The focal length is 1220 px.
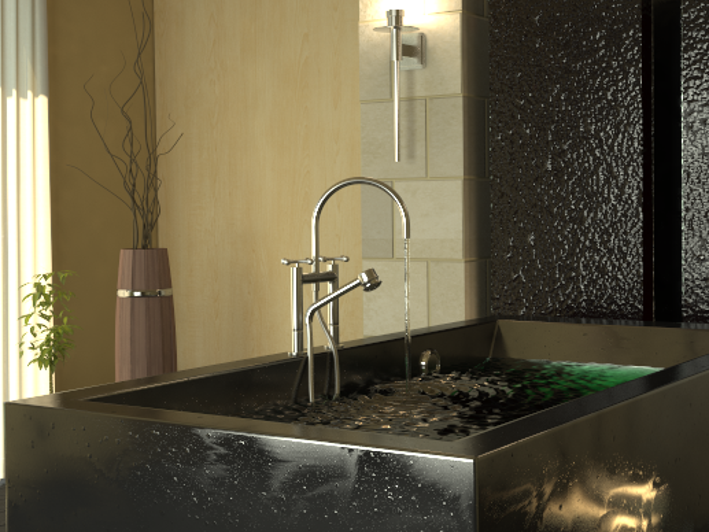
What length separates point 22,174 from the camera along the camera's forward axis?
16.7 ft

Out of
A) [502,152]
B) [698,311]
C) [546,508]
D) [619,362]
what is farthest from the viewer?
[502,152]

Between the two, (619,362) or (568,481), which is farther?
(619,362)

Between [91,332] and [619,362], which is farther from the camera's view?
[91,332]

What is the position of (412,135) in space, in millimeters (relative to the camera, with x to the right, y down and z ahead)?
(221, -502, 4652)

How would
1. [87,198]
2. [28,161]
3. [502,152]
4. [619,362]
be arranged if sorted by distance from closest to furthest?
1. [619,362]
2. [502,152]
3. [28,161]
4. [87,198]

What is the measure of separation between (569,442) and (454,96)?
2.60 metres

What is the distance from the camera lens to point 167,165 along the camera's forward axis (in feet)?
19.0

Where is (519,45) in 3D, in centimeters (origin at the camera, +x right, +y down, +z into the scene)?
(60, -80, 440)

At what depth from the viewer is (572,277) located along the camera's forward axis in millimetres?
4329

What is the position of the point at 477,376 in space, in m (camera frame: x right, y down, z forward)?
(0.36, 0.32, 3.50)

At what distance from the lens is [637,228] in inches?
165

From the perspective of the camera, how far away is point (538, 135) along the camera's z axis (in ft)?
14.4

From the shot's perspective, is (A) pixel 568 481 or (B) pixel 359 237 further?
(B) pixel 359 237

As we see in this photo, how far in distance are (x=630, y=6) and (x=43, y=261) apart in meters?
2.66

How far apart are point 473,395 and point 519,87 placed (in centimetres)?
161

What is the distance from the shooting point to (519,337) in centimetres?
393

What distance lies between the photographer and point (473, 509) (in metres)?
1.84

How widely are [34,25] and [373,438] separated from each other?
368 cm

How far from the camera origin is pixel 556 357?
3.83 m

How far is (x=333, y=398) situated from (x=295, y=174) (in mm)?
2337

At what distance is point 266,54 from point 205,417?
3440 mm

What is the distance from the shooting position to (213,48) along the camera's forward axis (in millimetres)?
5604
